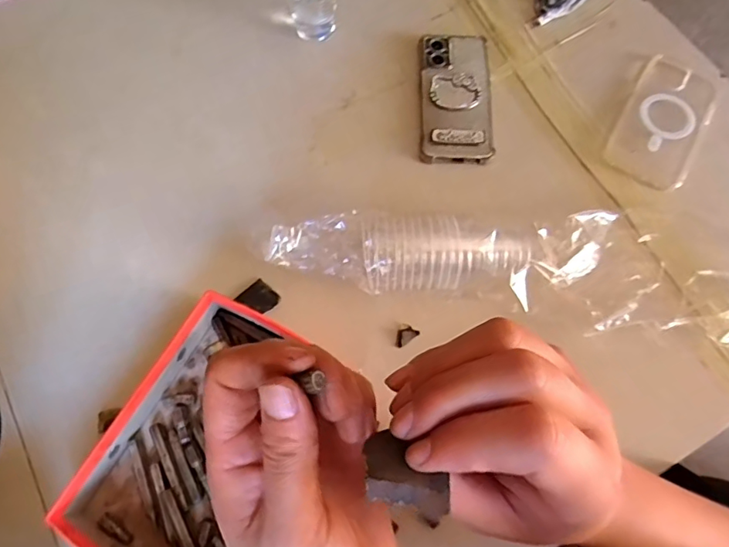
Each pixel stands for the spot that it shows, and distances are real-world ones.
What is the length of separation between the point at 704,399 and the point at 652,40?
0.402 m

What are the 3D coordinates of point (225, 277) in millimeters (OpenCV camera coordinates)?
(-132, 4, 489)

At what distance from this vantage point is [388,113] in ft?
1.793

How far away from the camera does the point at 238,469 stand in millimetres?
205

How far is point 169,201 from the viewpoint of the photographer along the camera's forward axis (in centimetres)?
51.6

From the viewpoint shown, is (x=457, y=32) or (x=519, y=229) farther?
(x=457, y=32)

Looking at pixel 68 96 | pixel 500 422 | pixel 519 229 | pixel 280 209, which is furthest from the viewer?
pixel 68 96

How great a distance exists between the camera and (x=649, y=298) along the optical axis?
0.446 metres

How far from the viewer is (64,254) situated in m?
0.499

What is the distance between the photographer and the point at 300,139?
0.542 m

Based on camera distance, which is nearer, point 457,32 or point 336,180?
point 336,180

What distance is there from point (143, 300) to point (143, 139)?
0.176 m

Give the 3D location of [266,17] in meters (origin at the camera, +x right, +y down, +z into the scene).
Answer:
(-0.115, -0.300, 0.607)

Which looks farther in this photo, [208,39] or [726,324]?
[208,39]

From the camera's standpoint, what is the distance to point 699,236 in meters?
0.462

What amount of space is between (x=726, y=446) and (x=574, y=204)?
0.619 m

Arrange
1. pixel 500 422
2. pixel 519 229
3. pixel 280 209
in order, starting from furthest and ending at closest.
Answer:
pixel 280 209 → pixel 519 229 → pixel 500 422

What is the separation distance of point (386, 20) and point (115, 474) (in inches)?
21.61

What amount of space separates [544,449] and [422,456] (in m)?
0.040

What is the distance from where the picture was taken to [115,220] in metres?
0.511

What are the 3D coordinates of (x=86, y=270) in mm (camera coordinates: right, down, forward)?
(-264, -3, 492)

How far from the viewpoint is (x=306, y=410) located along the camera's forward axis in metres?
0.189

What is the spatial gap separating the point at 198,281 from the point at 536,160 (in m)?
0.354
